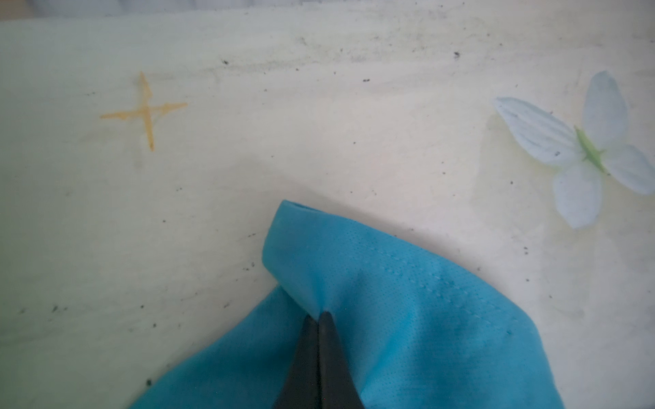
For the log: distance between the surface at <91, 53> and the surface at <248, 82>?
Between the surface at <91, 53> and the surface at <248, 82>, the distance is 7.2 centimeters.
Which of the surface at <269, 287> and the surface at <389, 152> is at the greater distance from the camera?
In this photo, of the surface at <269, 287> and the surface at <389, 152>, the more distant one is the surface at <389, 152>.
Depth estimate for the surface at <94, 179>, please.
The estimated depth of the surface at <94, 179> from the camera is 9.7 centimeters.
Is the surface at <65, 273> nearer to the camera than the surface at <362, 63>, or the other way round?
Depth-wise, of the surface at <362, 63> and the surface at <65, 273>, the nearer is the surface at <65, 273>.
